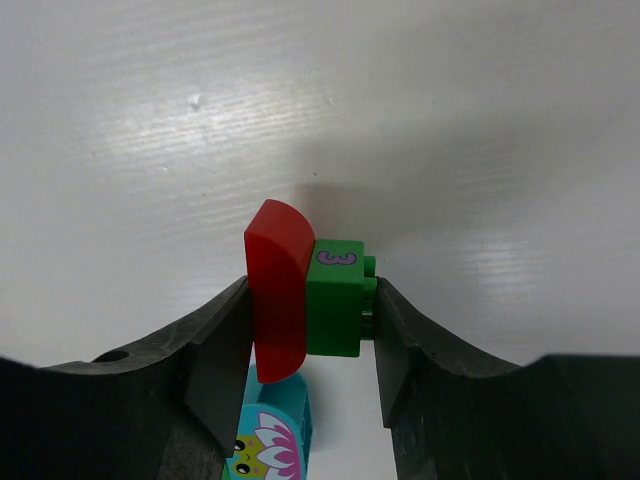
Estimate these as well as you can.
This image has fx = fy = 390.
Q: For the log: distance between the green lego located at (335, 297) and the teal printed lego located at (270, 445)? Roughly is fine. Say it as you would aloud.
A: ten centimetres
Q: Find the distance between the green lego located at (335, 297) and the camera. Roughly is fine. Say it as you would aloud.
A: thirteen centimetres
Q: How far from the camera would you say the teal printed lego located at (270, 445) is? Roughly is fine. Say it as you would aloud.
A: eighteen centimetres
